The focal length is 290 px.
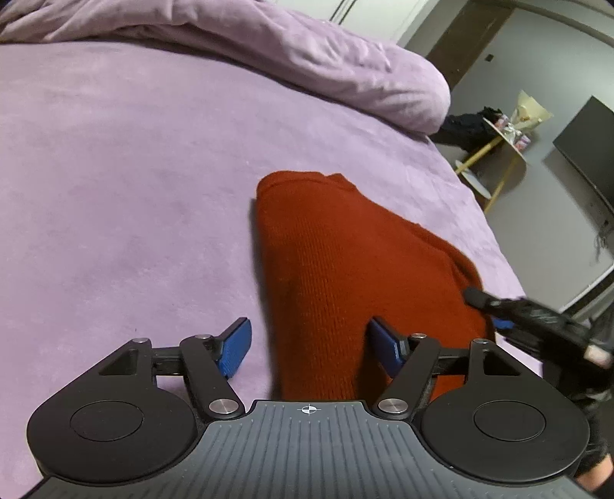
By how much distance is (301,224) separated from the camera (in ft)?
0.65

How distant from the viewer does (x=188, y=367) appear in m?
0.08

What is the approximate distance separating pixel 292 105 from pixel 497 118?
188.4cm

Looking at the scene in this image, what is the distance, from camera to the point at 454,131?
181.2cm

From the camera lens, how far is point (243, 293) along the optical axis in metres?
0.20

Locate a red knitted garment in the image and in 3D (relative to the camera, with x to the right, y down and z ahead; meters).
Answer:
[345, 268], at (0.023, 0.009, 0.176)

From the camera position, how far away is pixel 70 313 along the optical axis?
0.410 feet

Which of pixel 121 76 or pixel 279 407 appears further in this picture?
pixel 121 76

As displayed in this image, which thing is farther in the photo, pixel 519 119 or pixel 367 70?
pixel 519 119

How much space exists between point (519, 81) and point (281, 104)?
2.47m

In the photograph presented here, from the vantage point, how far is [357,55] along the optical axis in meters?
0.58

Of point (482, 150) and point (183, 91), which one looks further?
point (482, 150)

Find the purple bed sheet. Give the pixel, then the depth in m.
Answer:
[134, 172], 0.210 m

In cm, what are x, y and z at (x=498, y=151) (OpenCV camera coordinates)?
(144.5, -77.6, 171.9)

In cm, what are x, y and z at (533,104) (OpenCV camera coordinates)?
(150.7, -99.6, 126.5)

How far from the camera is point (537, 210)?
1.43 meters

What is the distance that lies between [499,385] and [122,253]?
0.21m

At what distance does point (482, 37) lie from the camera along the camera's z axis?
6.387 feet

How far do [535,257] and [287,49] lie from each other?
70.98 inches
